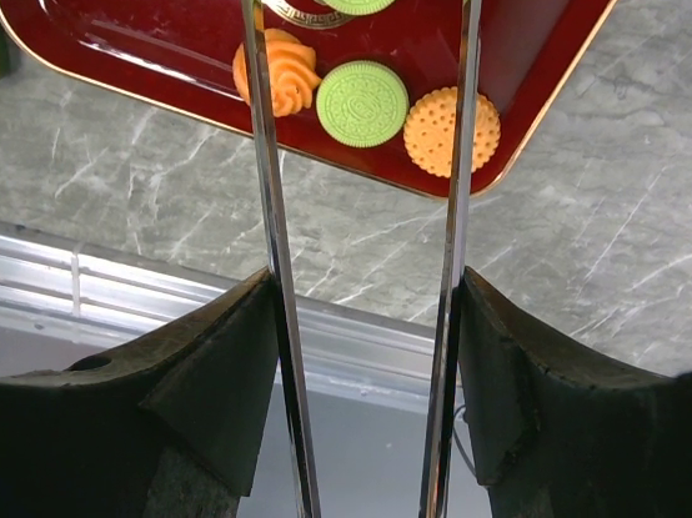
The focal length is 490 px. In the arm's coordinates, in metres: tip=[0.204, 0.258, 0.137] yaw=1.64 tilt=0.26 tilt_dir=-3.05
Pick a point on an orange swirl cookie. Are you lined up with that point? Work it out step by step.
Orange swirl cookie: at (291, 59)
Going straight down, the gripper lands at: (378, 118)
Offset right in the picture ~ -0.039 m
Offset up in the picture ~ 0.031 m
Picture right, in the arm's axes = (cos(yaw), sin(yaw)) = (cos(1.64), sin(1.64)) = (-0.069, 0.998)
Picture up, in the arm's axes = (-sin(yaw), cos(yaw)) = (-0.998, -0.069)
Move = offset right * picture right + offset up * picture up = -0.039 * (-0.069, 0.998) + 0.031 * (-0.998, -0.069) = (-0.028, -0.041) m
Goal = tip + move = (0.204, 0.258) + (-0.028, -0.041) = (0.176, 0.217) m
Distance to move = sqrt((-0.028)**2 + (-0.041)**2) = 0.050 m
Lined up (within 0.02 m)? 0.050 >= 0.02, so no
